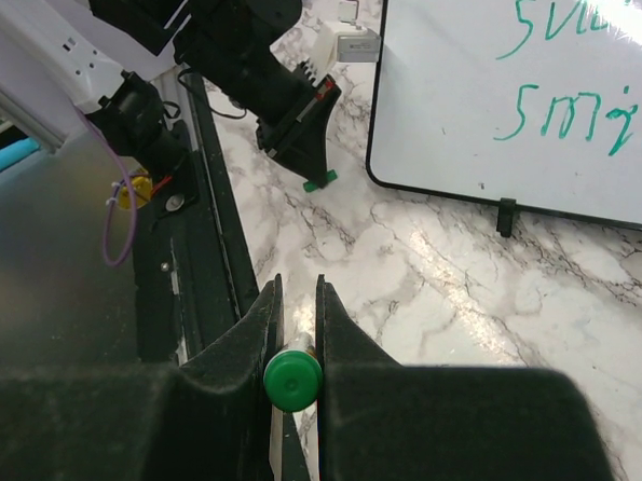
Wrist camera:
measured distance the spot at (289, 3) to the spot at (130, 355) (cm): 40
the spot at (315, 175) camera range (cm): 48
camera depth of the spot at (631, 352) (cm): 31
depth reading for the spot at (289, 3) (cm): 33
